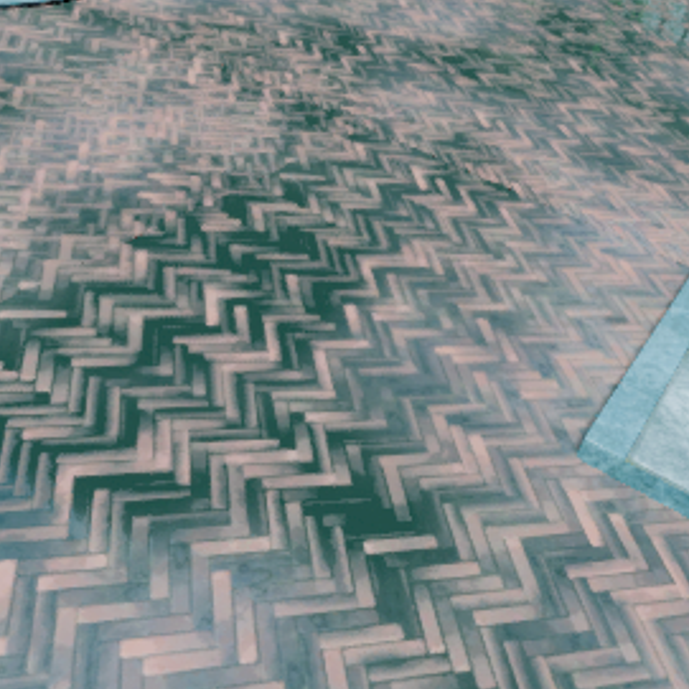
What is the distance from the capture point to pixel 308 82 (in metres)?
7.97

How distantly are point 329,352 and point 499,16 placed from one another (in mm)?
7733

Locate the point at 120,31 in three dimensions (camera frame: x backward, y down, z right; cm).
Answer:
(-829, -314, -221)

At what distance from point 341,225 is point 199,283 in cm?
129

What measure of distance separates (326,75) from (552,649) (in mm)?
6314

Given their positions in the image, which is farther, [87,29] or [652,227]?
[87,29]

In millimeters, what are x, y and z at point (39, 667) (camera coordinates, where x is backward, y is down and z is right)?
(-3167, 1207, -1131)

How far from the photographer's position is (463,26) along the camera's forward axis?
10.1 metres

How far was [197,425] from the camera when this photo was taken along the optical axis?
4224mm

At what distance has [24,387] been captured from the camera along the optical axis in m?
4.28

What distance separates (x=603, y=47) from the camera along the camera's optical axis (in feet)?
34.1

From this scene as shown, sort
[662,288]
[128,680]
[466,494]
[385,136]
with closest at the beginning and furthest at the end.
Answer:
1. [128,680]
2. [466,494]
3. [662,288]
4. [385,136]

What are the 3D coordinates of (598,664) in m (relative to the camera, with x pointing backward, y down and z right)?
(-3.43, 1.37, 1.10)

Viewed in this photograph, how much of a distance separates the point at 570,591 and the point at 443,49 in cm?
727

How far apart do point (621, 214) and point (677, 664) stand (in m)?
4.20

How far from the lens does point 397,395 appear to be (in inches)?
181

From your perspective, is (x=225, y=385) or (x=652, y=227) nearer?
(x=225, y=385)

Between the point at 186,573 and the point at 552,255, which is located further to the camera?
the point at 552,255

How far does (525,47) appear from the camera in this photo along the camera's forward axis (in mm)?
9879

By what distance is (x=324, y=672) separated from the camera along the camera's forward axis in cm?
327

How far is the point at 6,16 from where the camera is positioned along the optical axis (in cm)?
815

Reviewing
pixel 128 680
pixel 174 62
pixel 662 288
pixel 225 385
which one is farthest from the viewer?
pixel 174 62

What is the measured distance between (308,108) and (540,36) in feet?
14.4
